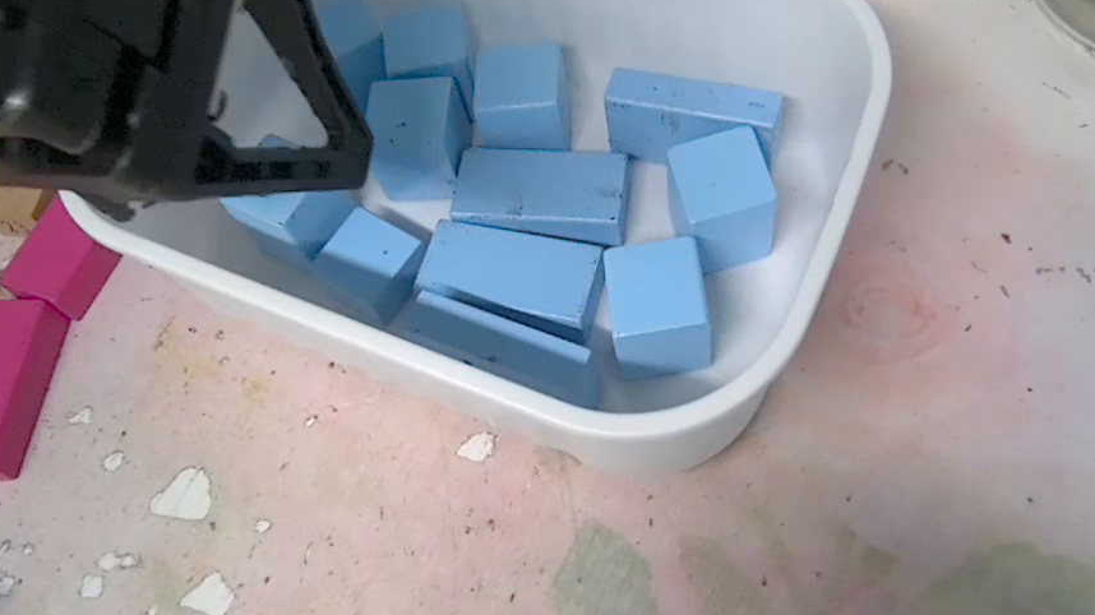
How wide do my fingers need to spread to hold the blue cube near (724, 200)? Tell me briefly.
The true width of the blue cube near (724, 200) is 1.3 inches.
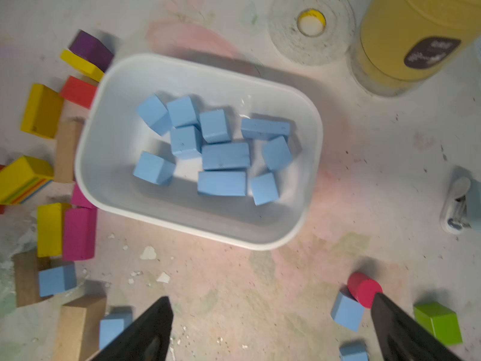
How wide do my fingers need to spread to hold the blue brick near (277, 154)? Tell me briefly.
The true width of the blue brick near (277, 154) is 1.3 inches.
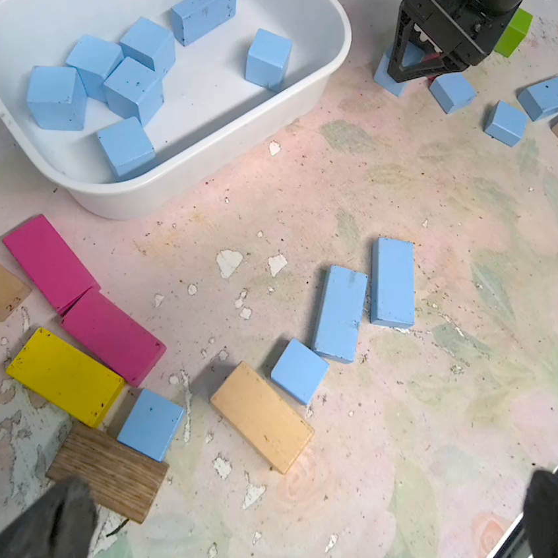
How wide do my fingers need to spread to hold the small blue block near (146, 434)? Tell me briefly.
The true width of the small blue block near (146, 434) is 1.1 inches.
